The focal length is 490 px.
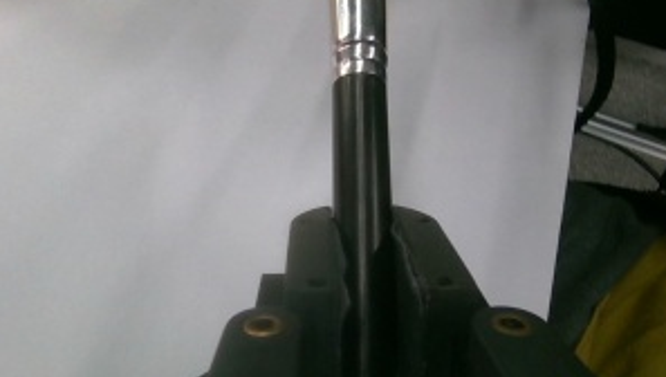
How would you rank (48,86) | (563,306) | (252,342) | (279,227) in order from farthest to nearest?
(563,306), (48,86), (279,227), (252,342)

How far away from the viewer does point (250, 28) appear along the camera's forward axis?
0.269m

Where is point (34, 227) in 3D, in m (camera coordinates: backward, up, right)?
(-0.181, -0.015, -0.115)

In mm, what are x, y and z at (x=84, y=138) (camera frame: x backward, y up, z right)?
(-209, 22, -109)

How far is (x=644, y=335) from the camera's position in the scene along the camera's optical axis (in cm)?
25.3

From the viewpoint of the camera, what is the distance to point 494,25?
12.01 inches

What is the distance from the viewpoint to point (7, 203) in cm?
18.6

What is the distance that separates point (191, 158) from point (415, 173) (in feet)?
0.332

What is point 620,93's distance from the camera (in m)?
1.231

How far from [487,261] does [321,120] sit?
100 millimetres

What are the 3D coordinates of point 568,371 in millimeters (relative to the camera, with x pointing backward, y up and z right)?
(-59, -22, 29)

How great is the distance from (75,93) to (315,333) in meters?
0.204

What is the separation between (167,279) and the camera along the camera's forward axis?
7.01 inches

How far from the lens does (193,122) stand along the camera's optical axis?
0.224m

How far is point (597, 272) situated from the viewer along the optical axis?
0.960ft

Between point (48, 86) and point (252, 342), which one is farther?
point (48, 86)

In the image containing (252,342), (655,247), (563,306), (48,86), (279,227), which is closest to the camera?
(252,342)

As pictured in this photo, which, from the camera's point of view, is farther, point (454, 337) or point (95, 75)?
point (95, 75)

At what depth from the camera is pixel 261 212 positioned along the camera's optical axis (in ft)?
0.662

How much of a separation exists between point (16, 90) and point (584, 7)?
33.8 cm

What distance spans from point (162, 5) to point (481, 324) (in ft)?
0.857

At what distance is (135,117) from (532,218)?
0.609 ft

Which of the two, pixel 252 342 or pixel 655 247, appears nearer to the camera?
pixel 252 342
